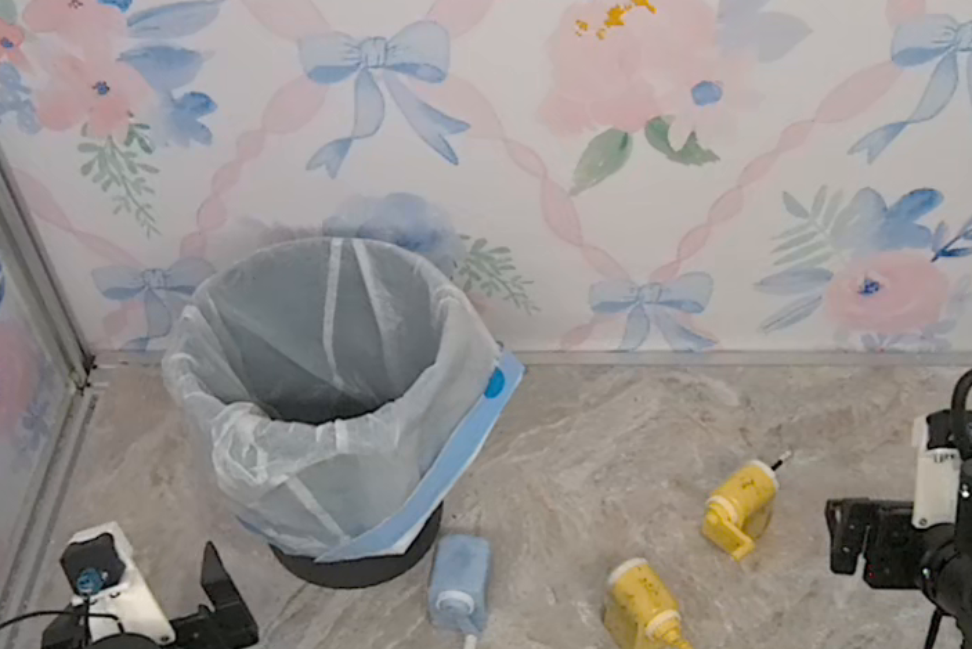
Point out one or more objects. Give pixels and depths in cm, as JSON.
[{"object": "clear trash bag blue band", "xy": [353, 384], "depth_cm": 103.1}, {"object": "yellow pencil sharpener", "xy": [640, 612], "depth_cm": 93.2}, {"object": "black trash bin", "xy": [336, 576], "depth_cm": 103.4}, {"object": "blue pencil sharpener", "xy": [462, 566], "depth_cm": 95.9}]
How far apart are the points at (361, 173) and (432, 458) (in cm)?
36.4
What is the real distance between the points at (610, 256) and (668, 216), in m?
0.080
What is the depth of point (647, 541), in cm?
107.2
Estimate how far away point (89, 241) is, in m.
1.139
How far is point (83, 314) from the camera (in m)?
1.221
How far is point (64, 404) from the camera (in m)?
1.256
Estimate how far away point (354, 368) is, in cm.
101.7
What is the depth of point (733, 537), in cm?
100.4
